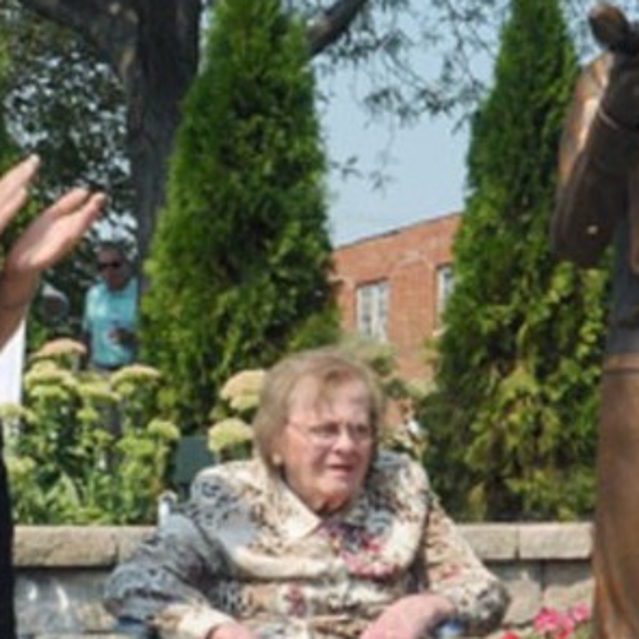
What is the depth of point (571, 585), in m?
6.84
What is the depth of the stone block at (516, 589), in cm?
679.7
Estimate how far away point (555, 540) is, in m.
6.80
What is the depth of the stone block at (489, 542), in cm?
676.2
